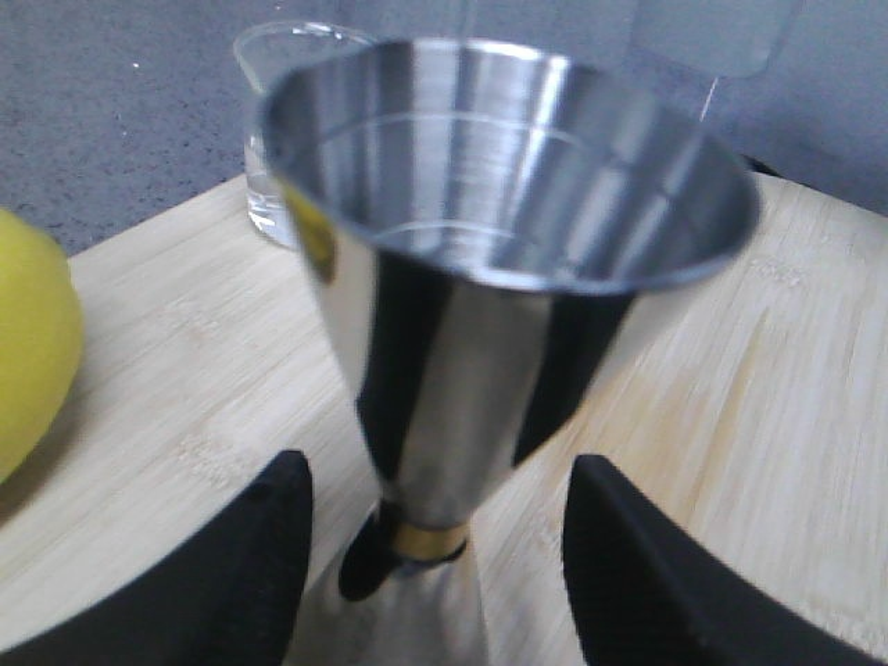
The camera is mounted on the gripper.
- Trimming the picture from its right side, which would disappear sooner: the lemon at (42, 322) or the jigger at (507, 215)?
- The jigger
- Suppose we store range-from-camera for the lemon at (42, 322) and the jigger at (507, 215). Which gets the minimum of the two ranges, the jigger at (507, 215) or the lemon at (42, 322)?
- The jigger
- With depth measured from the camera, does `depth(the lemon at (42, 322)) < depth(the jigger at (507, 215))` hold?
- No
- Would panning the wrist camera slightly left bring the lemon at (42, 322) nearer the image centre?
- Yes
